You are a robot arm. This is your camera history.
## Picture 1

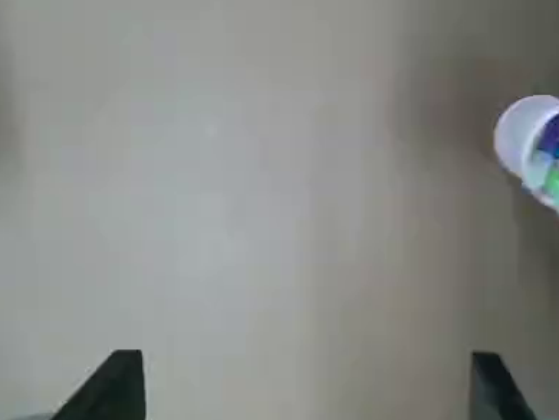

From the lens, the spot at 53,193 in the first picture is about 0.58 metres away.
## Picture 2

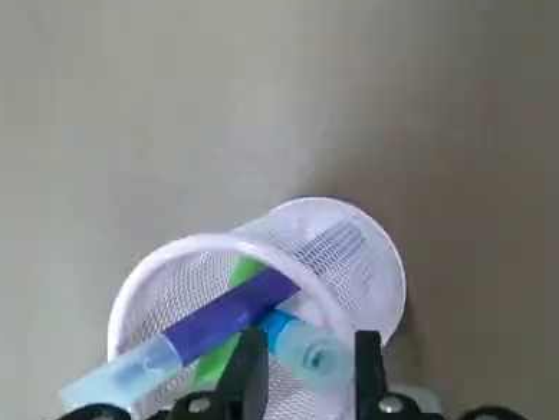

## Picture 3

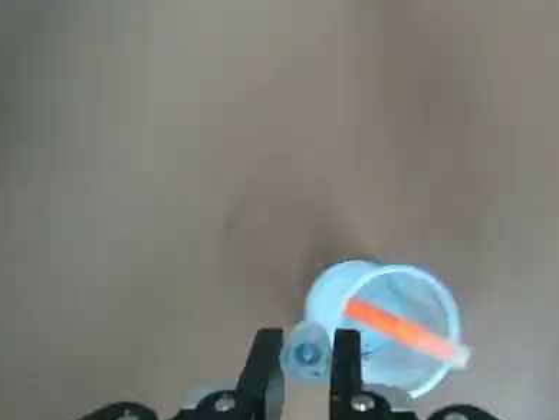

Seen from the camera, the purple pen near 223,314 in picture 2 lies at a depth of 0.21 metres.
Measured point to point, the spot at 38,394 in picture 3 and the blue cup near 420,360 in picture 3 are 0.27 metres apart.
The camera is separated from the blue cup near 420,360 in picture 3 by 0.39 metres.
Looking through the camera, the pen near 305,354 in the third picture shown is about 0.16 metres away.
